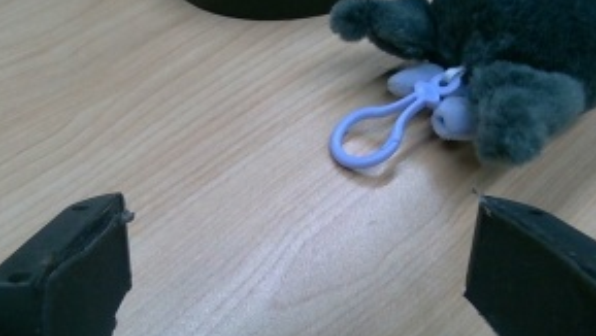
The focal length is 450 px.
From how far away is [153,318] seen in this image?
0.13 m

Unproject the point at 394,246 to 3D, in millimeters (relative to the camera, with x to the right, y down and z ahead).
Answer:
(31, 26, 148)

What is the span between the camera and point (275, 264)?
0.475 ft

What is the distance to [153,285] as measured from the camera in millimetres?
141

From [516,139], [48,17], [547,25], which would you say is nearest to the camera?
[516,139]

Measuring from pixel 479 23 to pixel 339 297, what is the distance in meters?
0.10

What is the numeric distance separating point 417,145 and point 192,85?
0.340 feet

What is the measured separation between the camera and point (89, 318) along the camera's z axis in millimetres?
74

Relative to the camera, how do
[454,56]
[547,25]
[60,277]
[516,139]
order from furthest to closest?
1. [454,56]
2. [547,25]
3. [516,139]
4. [60,277]

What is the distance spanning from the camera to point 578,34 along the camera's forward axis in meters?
0.15

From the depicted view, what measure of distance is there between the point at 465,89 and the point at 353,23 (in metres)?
0.05

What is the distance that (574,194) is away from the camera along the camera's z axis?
15.9 cm

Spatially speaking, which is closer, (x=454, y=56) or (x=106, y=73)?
(x=454, y=56)

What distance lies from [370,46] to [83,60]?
0.475 feet

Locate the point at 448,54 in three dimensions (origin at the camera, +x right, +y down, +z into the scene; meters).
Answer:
(0.054, -0.041, 0.172)

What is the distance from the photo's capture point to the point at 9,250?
15.1 cm

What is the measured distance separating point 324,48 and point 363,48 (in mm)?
18

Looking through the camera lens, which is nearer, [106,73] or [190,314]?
[190,314]

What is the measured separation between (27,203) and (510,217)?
0.542 feet

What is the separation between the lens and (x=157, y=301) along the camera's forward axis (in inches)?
5.39

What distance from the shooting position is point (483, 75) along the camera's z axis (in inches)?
5.99

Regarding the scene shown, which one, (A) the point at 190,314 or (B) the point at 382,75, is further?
(B) the point at 382,75

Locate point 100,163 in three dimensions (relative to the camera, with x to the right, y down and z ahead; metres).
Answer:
(-0.082, -0.002, 0.177)
